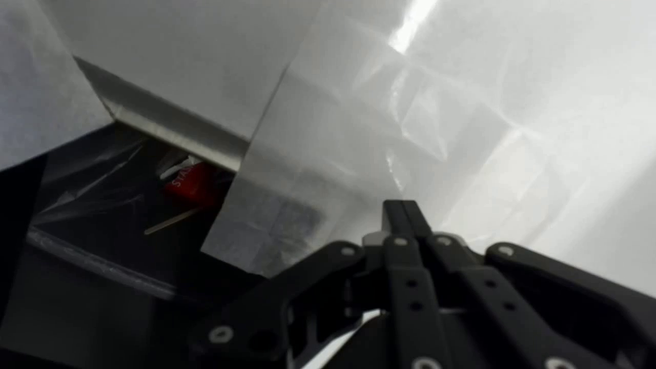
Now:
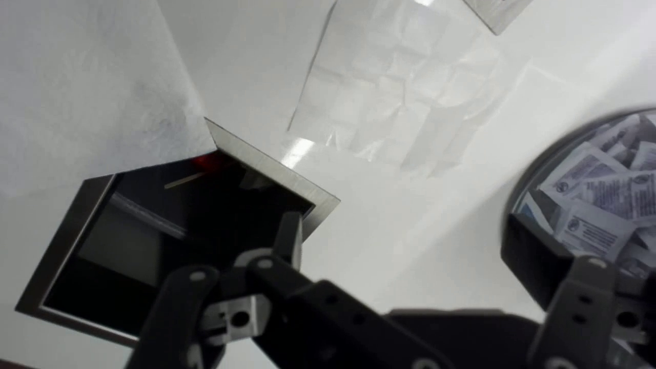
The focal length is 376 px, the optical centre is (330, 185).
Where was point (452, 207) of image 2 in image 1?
[586, 187]
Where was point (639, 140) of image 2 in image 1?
out of view
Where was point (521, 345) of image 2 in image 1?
on the gripper
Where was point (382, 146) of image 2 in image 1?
[438, 75]
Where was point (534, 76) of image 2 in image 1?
out of view
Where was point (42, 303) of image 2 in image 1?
out of view
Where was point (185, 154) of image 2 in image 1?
[58, 141]
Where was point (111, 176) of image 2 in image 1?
out of view
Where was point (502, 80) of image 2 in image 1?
out of view
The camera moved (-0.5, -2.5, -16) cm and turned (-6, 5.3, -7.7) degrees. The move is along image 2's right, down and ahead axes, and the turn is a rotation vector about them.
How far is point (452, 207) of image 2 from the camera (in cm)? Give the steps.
In image 1: (586, 187)
Lens distortion: small
Corrected for the turn = (586, 187) rotated by (6, -5.3, 7.7) degrees = (538, 179)
Shift in x = 538 - 452 = 86 px
Pixels from centre = 538 - 330 = 208 px
Depth = (focal length * move right - pixels from centre * move ahead) / shift = (376 * (-0.5) - 208 * (-16)) / 86 = (-188 - (-3328)) / 86 = 3140 / 86 = 36.5 cm
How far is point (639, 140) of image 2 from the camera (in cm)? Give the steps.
In image 1: out of view, so can't triangulate
Depth by eye: about 29.1 cm
